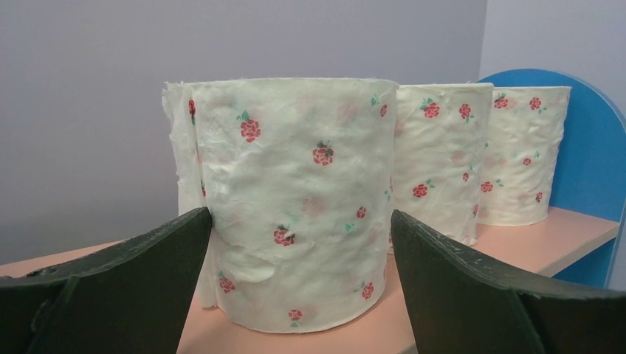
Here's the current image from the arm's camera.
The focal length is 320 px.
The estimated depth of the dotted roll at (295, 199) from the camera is 0.128 meters.
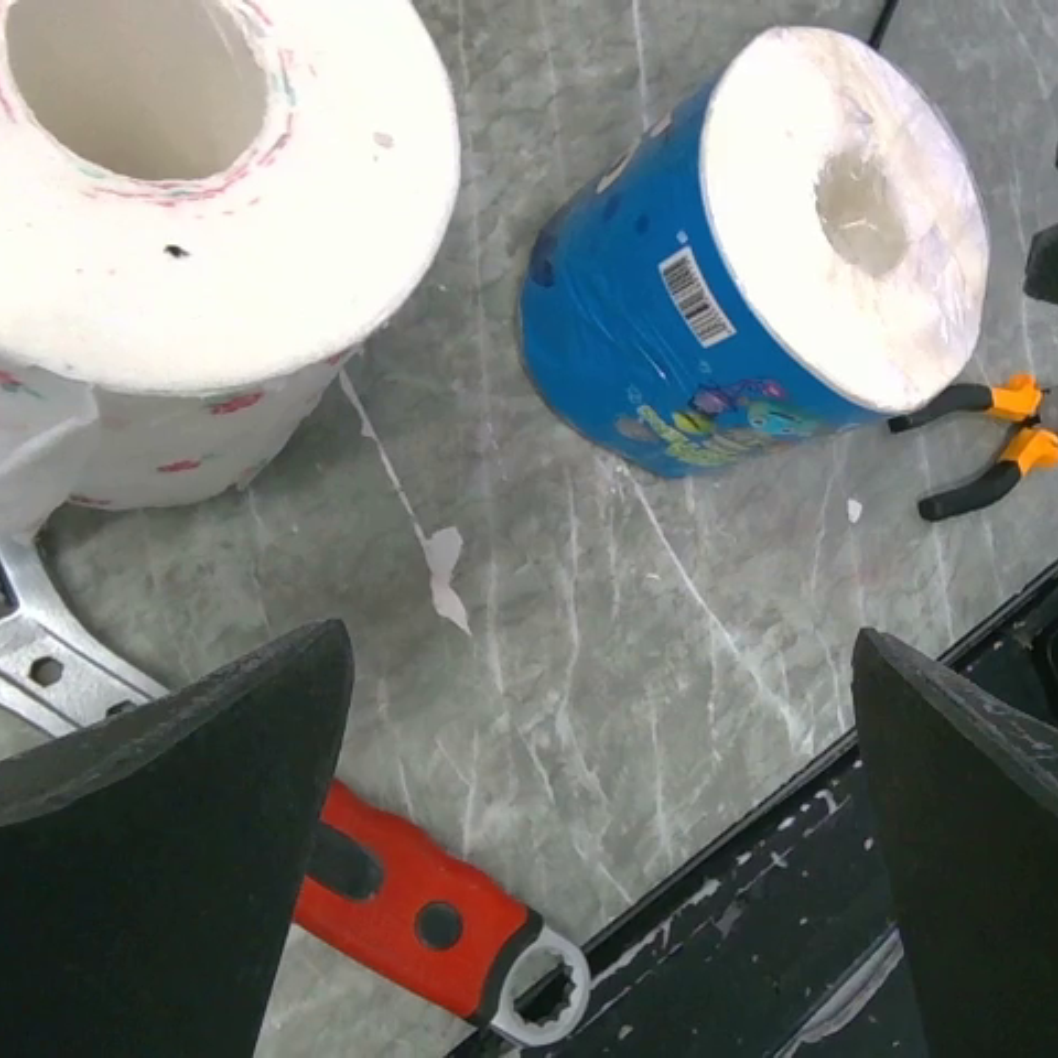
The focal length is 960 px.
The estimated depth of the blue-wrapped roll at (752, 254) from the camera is 0.238 meters.
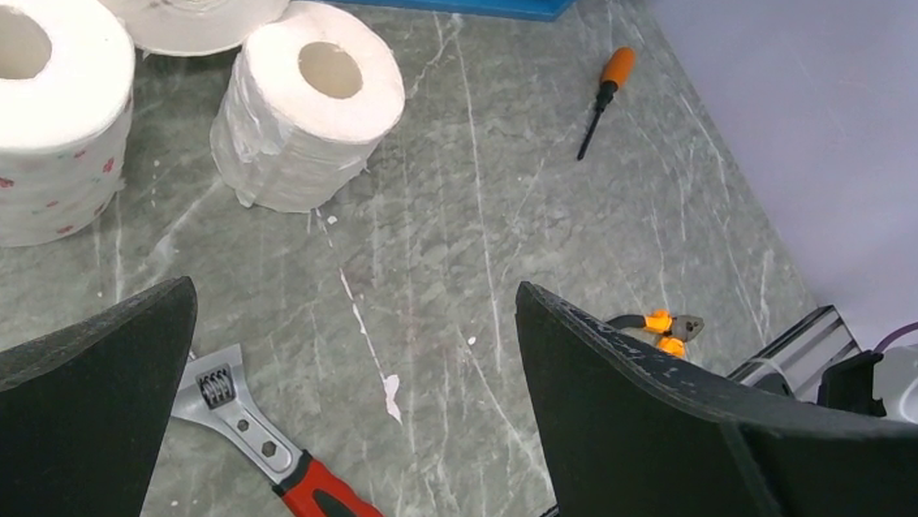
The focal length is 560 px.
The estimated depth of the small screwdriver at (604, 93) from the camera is 0.629 meters.
